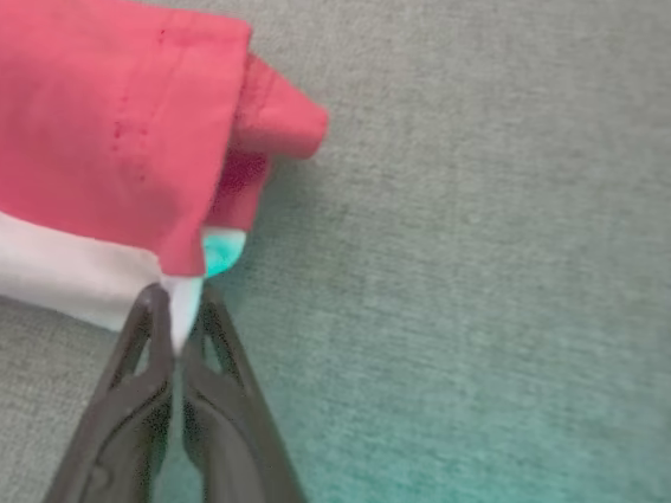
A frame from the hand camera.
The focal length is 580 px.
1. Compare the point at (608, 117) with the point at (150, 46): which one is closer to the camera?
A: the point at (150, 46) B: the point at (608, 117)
A: the point at (150, 46)
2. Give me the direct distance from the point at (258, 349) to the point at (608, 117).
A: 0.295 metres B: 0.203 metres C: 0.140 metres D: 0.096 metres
D: 0.096 metres
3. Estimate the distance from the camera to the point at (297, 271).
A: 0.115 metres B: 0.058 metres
A: 0.115 metres
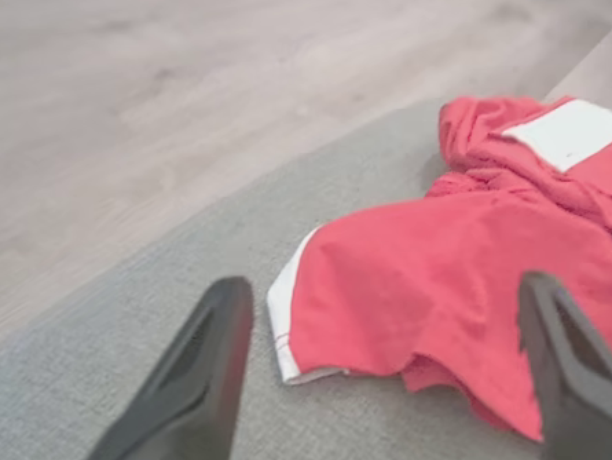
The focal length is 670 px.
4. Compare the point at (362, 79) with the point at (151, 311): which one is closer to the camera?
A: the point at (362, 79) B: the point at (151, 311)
B: the point at (151, 311)
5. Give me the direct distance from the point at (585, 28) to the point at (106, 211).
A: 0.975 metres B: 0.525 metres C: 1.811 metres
C: 1.811 metres
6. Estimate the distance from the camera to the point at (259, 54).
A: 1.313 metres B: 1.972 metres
A: 1.313 metres
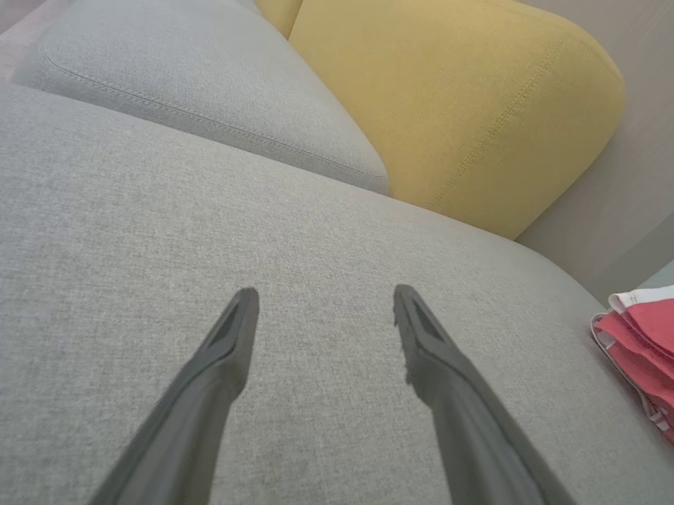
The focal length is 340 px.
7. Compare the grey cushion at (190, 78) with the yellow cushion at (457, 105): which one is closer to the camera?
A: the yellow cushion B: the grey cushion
B: the grey cushion
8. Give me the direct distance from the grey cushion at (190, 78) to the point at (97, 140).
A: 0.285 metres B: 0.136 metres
A: 0.285 metres
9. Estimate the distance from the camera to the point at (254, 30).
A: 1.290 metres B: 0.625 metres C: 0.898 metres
C: 0.898 metres
